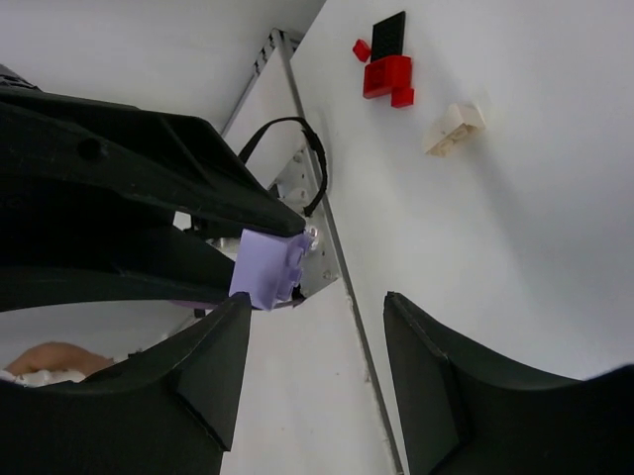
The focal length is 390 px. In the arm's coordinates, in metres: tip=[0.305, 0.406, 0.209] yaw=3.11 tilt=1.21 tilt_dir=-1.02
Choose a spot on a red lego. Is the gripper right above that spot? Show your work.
Red lego: pixel (362, 49)
Spot straight below the gripper: (572, 279)
Gap right in the image: about -0.214 m
Gap up in the image: about 0.261 m
Image right, in the arm's axes = (cos(yaw), sin(yaw)) = (cos(3.11), sin(3.11)) = (-1.000, 0.032)
Image up, in the arm's axes = (-sin(yaw), cos(yaw)) = (-0.032, -1.000)
Move = gap right * image right + gap up * image up = -0.214 * (-1.000, 0.032) + 0.261 * (-0.032, -1.000) = (0.206, -0.268) m
Target = tip + move = (0.305, 0.406) + (0.206, -0.268) = (0.511, 0.138) m
Length of the move = sqrt(0.206^2 + (-0.268)^2) = 0.338 m
Lined up (within 0.02 m)? 0.338 >= 0.02, so no
